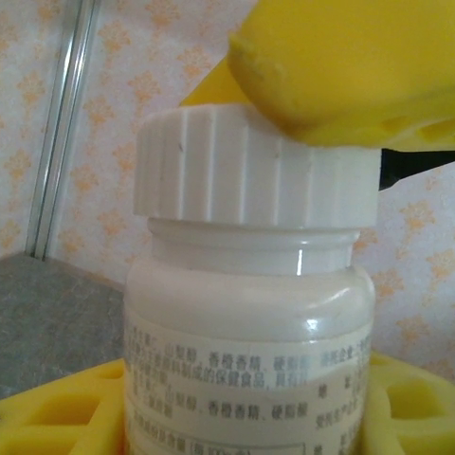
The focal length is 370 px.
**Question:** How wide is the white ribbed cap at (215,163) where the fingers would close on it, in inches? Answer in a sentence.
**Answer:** Width-wise, the white ribbed cap at (215,163) comes in at 0.6 in.

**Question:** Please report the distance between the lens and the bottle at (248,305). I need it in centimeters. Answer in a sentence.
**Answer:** The z-distance from the camera to the bottle at (248,305) is 5.2 cm.

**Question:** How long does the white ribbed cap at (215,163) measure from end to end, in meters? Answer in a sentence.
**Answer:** The object referred to as the white ribbed cap at (215,163) is roughly 0.040 m long.

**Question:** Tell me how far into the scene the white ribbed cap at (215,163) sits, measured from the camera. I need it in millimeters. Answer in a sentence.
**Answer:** The z-distance from the camera to the white ribbed cap at (215,163) is 52 mm.

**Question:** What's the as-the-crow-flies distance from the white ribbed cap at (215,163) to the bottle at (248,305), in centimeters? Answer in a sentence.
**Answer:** The Euclidean distance from the white ribbed cap at (215,163) to the bottle at (248,305) measures 2.0 cm.

